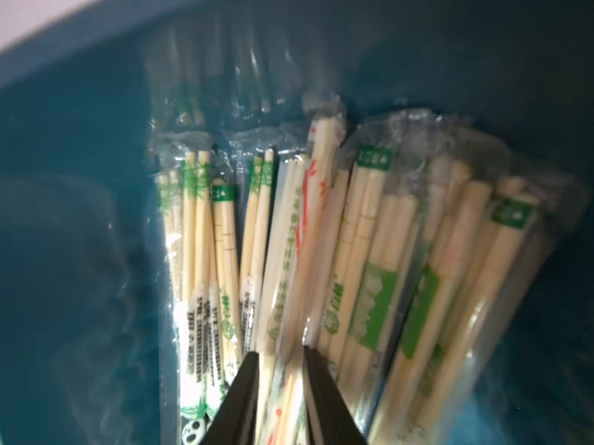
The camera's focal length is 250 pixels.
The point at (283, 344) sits 9.7 centimeters from the camera.
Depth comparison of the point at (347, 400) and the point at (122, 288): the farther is the point at (122, 288).
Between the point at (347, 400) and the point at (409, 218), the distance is 5.2 centimeters.
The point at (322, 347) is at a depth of 9.4 centimeters.
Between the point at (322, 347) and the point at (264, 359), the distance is 2.6 centimeters.
